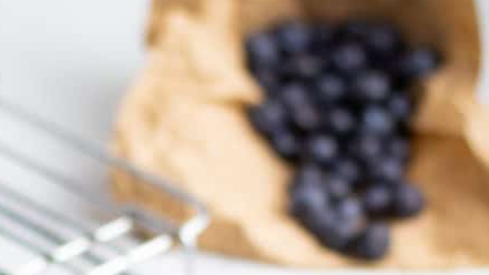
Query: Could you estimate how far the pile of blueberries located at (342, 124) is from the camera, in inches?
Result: It's 41.3 in away.
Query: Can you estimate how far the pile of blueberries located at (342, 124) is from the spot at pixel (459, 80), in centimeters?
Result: Best guess: 6.3 cm.
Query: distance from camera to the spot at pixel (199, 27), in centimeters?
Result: 107.3 cm or so.
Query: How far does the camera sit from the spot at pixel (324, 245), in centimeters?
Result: 99.4 cm from the camera.
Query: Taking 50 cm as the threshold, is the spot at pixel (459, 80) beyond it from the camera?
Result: yes
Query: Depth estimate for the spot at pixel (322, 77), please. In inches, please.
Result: Roughly 42.3 in from the viewpoint.
